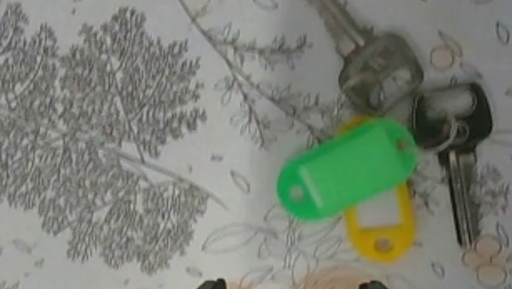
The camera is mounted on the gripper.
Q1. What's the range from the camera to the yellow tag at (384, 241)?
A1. 21.7 cm

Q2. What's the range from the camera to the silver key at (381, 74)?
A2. 20.6 cm

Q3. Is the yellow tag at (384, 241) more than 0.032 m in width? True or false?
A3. false

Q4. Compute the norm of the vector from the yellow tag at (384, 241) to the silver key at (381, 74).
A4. 5.4 cm

